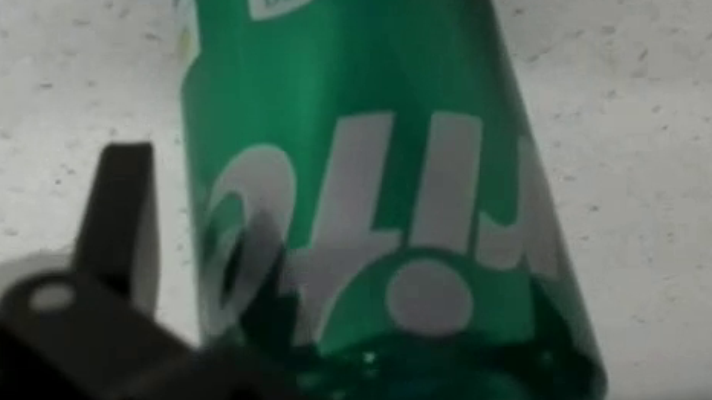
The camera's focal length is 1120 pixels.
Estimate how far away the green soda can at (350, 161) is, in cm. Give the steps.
Actual span: about 5.4 cm
Edges: (191, 210), (526, 109)
Apparent span = sqrt((526 - 191)^2 + (210 - 109)^2) = 350 px
Distance from the camera = focal length * actual span / apparent span = 1120 * 5.4 / 350 = 17.3 cm
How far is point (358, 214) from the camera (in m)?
0.15
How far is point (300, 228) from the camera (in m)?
0.15
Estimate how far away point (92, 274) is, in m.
0.12
